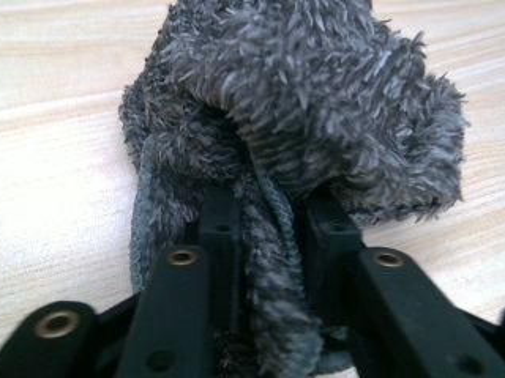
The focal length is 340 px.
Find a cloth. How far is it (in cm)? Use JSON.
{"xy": [284, 100], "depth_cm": 7.7}
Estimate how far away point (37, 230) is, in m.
0.114
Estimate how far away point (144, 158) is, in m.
0.103
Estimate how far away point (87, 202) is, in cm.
12.1
